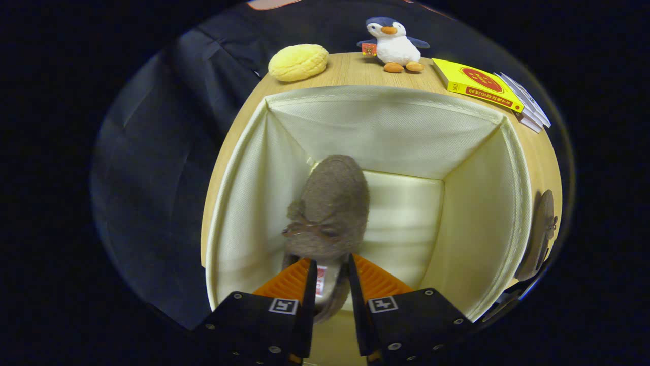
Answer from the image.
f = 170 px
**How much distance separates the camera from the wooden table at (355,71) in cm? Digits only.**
32.1

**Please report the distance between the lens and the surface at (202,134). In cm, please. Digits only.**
53.2

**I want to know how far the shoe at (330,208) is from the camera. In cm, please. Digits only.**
14.6

